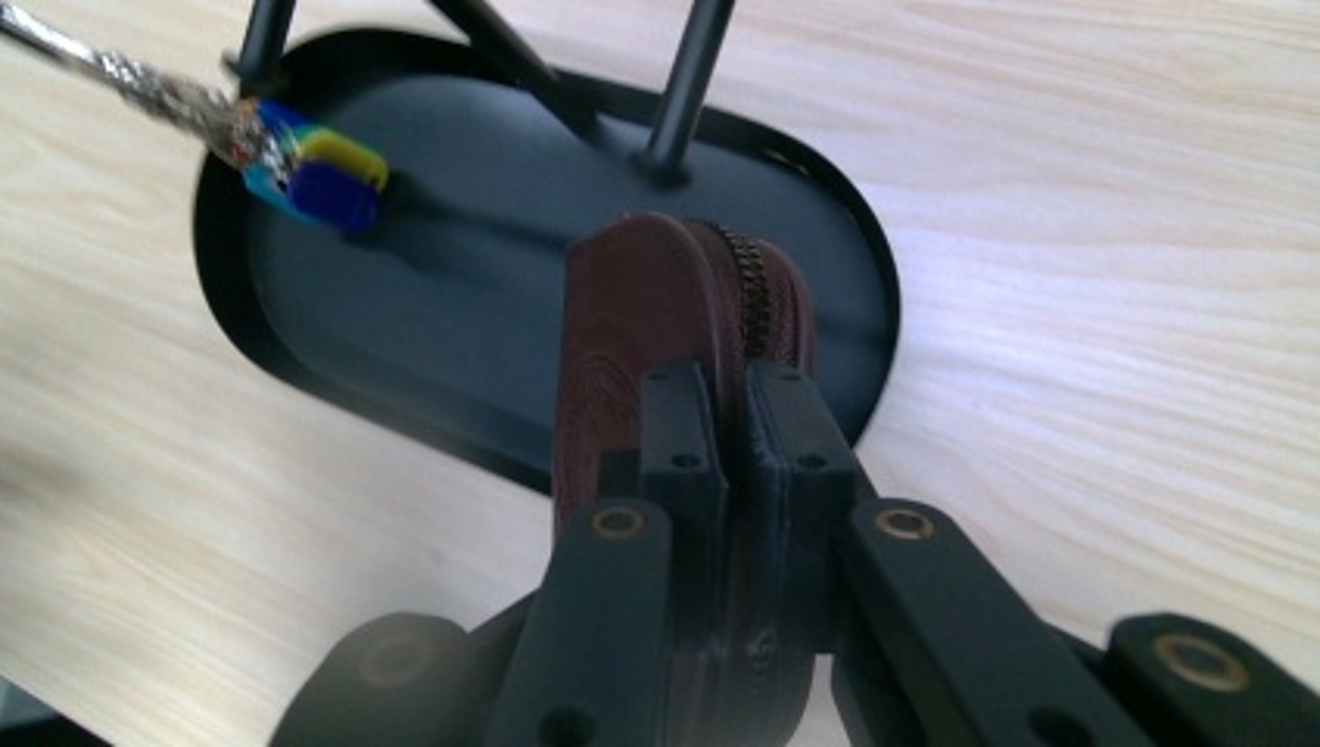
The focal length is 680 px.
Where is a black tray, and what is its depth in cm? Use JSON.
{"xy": [396, 319], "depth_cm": 29.5}
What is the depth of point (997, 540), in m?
0.240
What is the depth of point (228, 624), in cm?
31.1
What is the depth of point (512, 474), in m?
0.279
